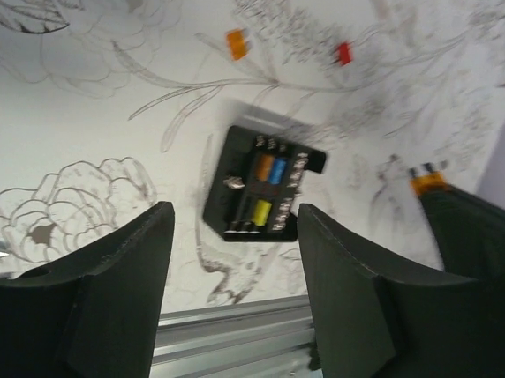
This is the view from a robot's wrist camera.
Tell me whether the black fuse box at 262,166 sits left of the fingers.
no
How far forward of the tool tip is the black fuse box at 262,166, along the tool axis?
Estimated 8.6 cm.
